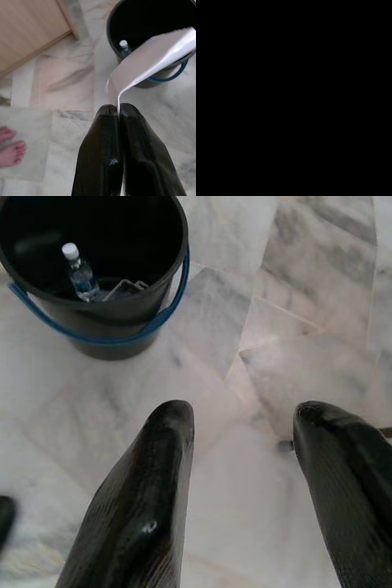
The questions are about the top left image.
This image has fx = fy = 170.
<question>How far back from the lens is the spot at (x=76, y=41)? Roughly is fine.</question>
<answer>Its depth is about 87cm.</answer>
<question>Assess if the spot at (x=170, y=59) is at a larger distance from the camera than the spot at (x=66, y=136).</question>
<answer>No</answer>
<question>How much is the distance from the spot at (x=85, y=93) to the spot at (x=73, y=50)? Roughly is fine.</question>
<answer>It's about 25cm.</answer>
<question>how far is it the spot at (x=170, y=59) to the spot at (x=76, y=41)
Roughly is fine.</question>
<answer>Close to 85cm.</answer>
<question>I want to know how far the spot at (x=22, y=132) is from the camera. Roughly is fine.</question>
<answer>About 81cm.</answer>
